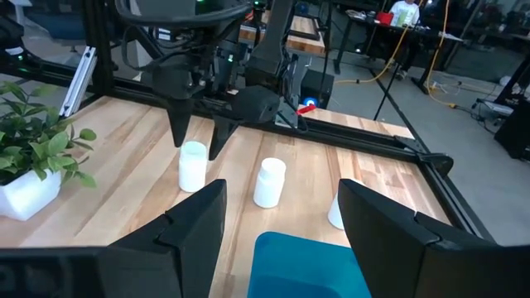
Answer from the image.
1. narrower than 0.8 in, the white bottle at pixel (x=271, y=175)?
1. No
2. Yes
1. No
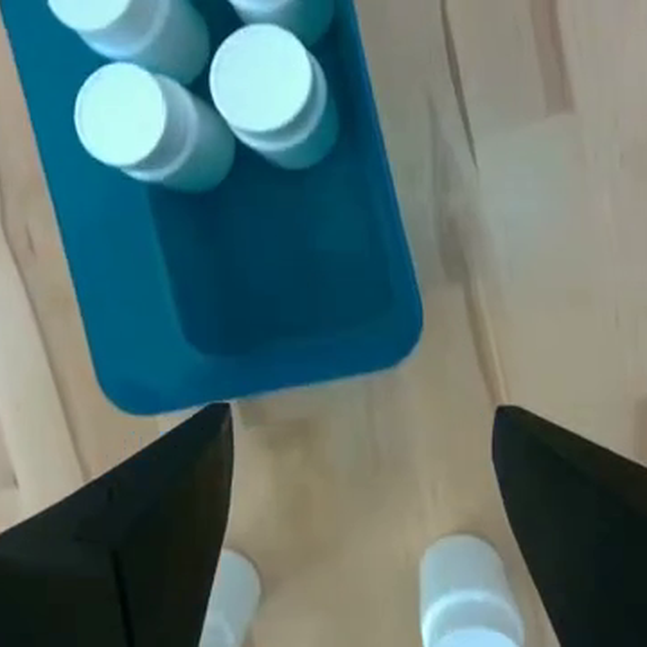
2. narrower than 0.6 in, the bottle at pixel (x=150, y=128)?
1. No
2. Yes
1. No
